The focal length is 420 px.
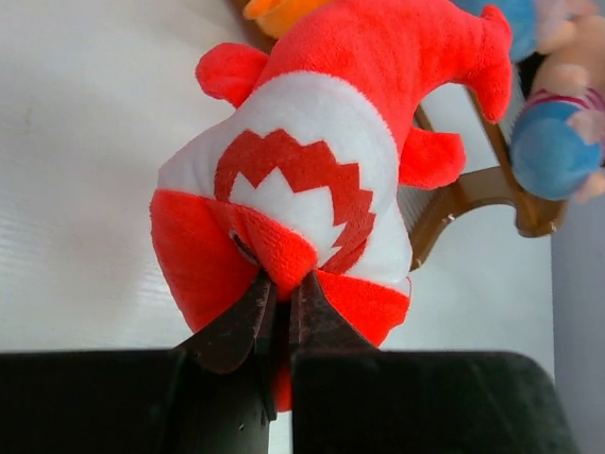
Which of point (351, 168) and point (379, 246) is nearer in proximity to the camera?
point (351, 168)

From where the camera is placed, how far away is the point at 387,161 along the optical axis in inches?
6.05

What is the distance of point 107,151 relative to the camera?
30.1cm

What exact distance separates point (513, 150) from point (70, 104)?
0.349 meters

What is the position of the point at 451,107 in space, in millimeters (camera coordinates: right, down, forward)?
(233, -186, 647)

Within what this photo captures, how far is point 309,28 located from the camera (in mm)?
162

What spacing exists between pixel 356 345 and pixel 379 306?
0.083 metres

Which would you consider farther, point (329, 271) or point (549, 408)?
point (329, 271)

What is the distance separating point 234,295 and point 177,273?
0.024 metres

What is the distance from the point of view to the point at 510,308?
686mm

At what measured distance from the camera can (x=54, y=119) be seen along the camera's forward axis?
281 millimetres

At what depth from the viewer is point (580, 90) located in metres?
0.325

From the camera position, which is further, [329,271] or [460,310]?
[460,310]

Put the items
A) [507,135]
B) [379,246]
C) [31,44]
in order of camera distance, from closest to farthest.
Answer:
[379,246], [31,44], [507,135]

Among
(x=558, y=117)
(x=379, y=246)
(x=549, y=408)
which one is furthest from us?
(x=558, y=117)

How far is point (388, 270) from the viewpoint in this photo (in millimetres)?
163

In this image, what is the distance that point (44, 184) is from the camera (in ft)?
0.892

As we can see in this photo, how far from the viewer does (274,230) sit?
125mm

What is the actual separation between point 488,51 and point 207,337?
183 millimetres

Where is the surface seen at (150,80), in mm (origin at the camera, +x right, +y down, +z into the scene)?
(-121, -117, 330)

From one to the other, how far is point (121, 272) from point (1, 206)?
0.083 meters

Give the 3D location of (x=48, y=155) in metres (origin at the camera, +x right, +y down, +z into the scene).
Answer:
(-0.169, -0.047, 0.276)

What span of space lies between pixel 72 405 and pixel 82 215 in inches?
11.30
